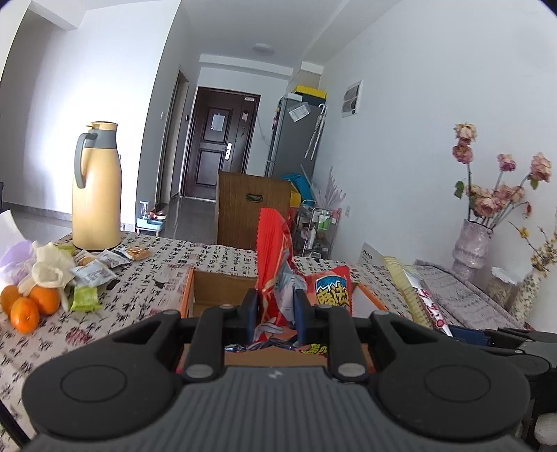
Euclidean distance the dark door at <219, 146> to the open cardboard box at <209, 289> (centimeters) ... 453.6
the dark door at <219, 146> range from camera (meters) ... 4.554
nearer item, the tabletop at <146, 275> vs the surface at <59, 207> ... tabletop at <146, 275>
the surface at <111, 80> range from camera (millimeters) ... 2047
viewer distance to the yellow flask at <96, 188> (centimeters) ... 49.2
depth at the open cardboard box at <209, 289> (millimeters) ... 441
